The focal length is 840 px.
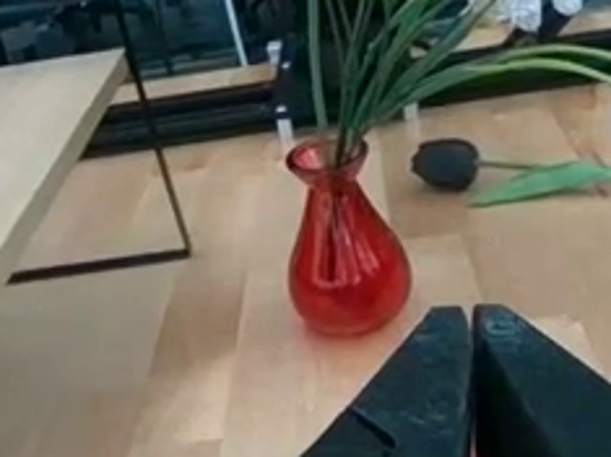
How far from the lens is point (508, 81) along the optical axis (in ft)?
2.337

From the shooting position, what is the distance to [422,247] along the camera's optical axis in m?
0.533

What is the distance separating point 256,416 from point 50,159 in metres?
0.161

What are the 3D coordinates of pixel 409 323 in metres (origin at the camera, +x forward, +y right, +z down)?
(0.472, 0.059, 0.053)

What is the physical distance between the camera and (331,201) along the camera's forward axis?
443mm

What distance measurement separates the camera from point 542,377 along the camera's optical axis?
0.267ft

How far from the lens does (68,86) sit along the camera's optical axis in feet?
1.508

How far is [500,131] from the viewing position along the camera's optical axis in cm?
65.7

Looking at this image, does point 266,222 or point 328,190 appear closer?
point 328,190

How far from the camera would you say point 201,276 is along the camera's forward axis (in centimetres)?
55.3

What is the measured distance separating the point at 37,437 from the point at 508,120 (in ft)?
1.397

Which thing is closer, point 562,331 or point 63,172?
point 63,172

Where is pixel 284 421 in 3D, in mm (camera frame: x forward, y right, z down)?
(423, -9, 96)

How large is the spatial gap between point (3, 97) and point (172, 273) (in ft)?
0.529

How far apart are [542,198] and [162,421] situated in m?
0.287

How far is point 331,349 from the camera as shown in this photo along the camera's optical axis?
464 millimetres

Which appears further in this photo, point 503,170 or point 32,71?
point 503,170

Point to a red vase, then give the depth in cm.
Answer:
(341, 263), 45.1 cm
